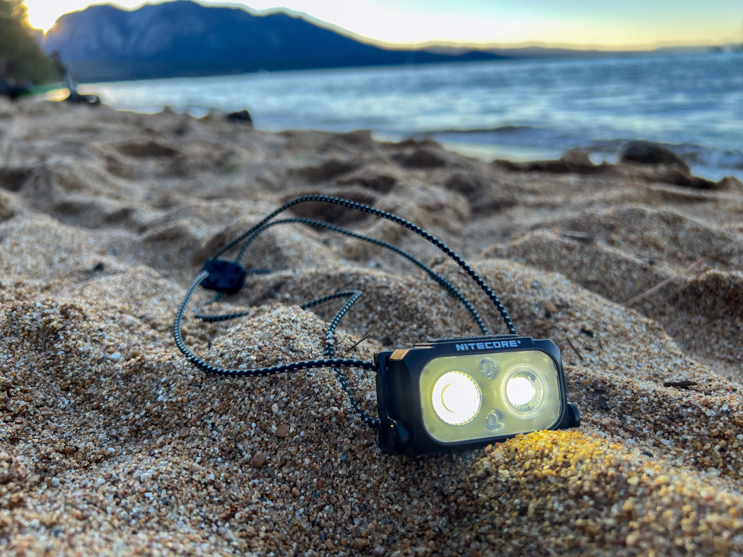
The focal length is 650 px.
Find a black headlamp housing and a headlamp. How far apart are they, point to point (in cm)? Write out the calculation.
Black headlamp housing: pixel (410, 393), depth ≈ 20.4 cm
Headlamp: pixel (420, 373), depth ≈ 20.4 cm
Difference across the image ≈ 0.7 cm
Depth difference = 20.4 − 20.4 = 0.0 cm
Total distance = √(difference across the image² + depth difference²) = √(0.7² + 0.0²) = 0.7 cm
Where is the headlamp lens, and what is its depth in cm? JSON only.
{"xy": [489, 394], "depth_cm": 21.3}
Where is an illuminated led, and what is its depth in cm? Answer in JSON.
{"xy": [456, 398], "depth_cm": 20.9}
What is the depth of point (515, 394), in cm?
21.5
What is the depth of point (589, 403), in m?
0.26
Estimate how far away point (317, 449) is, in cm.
22.9
